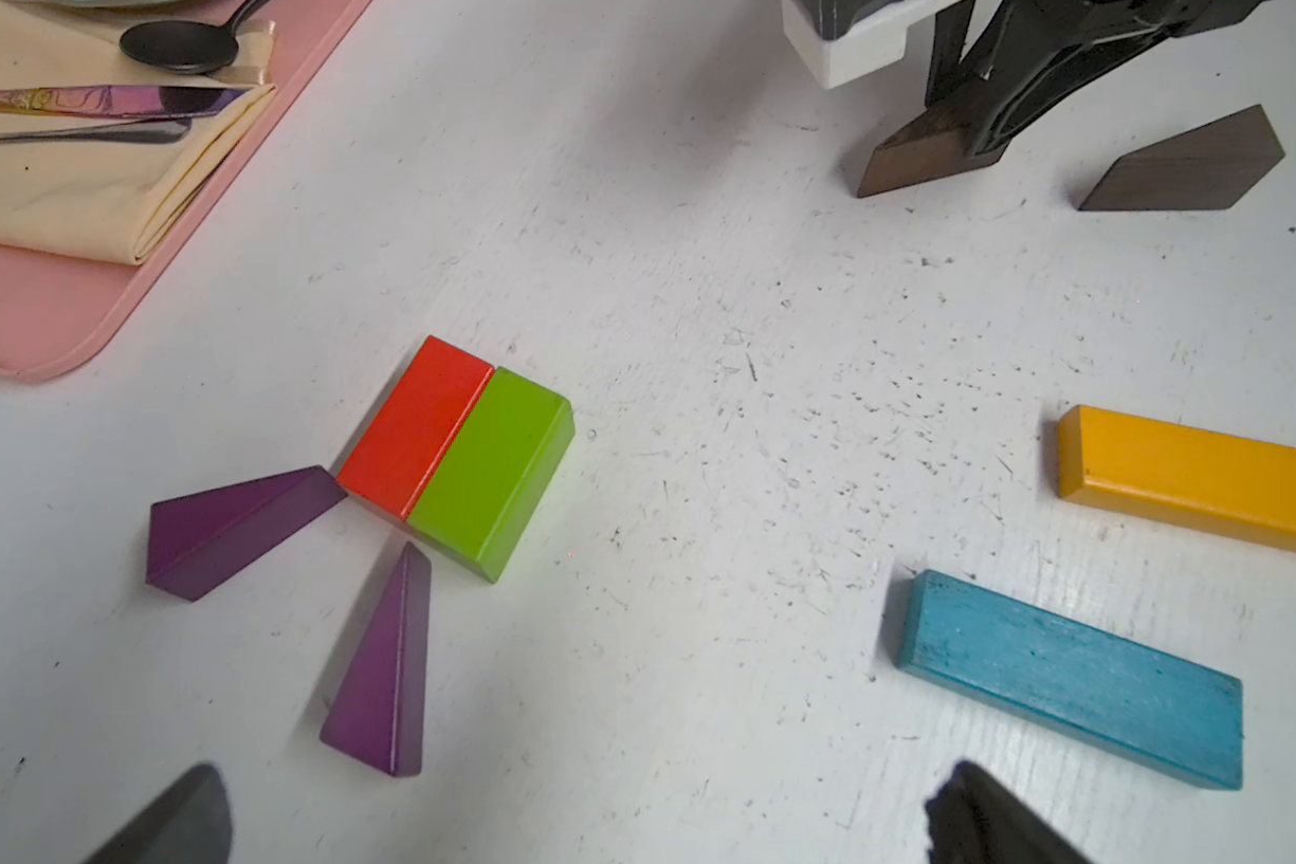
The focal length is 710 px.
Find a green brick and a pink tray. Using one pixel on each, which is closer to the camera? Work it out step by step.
Green brick: at (493, 474), depth ≈ 23.8 cm
Pink tray: at (21, 311), depth ≈ 31.3 cm
Depths: 23.8 < 31.3
Closer to the camera: green brick
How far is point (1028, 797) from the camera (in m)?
0.213
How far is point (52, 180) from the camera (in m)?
0.333
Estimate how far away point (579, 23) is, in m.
0.368
